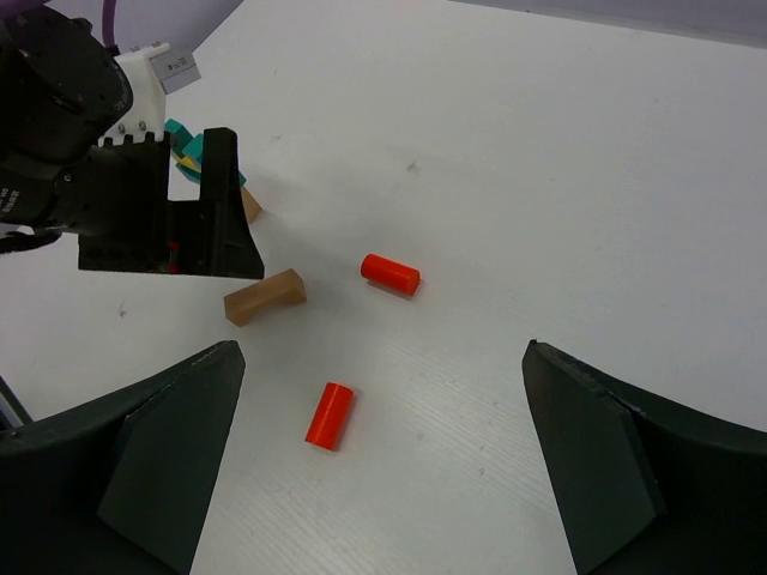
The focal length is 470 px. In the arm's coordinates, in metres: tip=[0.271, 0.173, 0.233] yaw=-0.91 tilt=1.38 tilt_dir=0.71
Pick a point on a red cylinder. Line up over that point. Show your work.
Red cylinder: at (403, 278)
Where the gripper would land: (469, 467)
Gap right in the image ≈ -0.040 m
Gap up in the image ≈ 0.154 m
Image right, in the arm's axes = (cos(yaw), sin(yaw)) = (cos(-0.91), sin(-0.91)) = (0.614, -0.790)
Image up, in the arm's axes = (-sin(yaw), cos(yaw)) = (0.790, 0.614)
Move = gap right × image right + gap up × image up = -0.040 × (0.614, -0.790) + 0.154 × (0.790, 0.614) = (0.097, 0.126) m
Goal = tip + move = (0.271, 0.173) + (0.097, 0.126) = (0.368, 0.299) m
Distance to move = √(0.097² + 0.126²) = 0.159 m
Already lined up (within 0.02 m)? 0.159 ≥ 0.02, so no
